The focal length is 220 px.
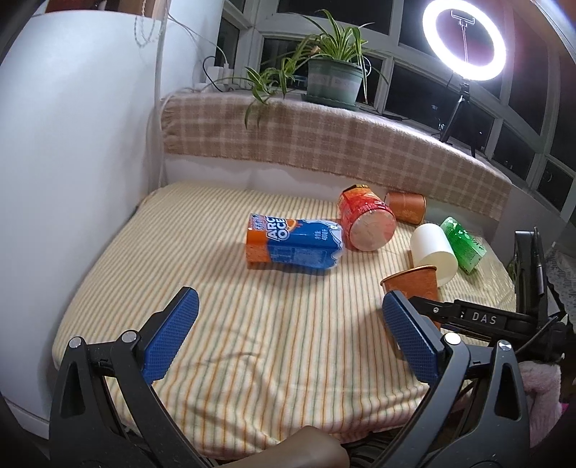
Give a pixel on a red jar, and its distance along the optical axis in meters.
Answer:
[367,223], 0.325 meters

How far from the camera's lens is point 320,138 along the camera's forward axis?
1.352 feet

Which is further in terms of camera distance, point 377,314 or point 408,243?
point 408,243

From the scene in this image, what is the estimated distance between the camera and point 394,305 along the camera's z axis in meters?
0.093

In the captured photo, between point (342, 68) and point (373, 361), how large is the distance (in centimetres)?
54.6

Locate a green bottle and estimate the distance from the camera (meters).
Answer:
[464,245], 0.338 meters

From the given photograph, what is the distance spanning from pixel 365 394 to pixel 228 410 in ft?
0.443

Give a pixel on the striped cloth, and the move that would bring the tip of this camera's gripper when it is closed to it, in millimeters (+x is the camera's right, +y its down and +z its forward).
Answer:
[252, 342], offset (-38, 86, 79)

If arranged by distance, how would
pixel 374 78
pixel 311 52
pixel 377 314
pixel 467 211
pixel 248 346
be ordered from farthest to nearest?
pixel 374 78
pixel 467 211
pixel 311 52
pixel 377 314
pixel 248 346

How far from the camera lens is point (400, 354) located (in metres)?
0.209

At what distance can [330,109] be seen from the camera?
0.382m

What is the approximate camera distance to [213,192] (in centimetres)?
44.8

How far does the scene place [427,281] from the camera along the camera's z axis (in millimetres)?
207

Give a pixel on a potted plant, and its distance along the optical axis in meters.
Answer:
(333, 81), 0.421 meters

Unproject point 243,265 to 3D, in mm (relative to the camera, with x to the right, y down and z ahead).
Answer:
(-63, 52, 299)

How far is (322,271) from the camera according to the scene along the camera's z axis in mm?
310

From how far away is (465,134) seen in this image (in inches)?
39.44

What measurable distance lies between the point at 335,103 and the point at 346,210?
26.2 centimetres

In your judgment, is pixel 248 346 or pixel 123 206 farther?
pixel 123 206

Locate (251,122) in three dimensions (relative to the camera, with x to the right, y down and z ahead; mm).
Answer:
(-75, -208, 401)

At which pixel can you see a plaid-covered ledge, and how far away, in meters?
(324, 140), 0.414 meters

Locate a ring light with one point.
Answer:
(464, 40)

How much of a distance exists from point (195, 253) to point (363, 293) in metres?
0.244
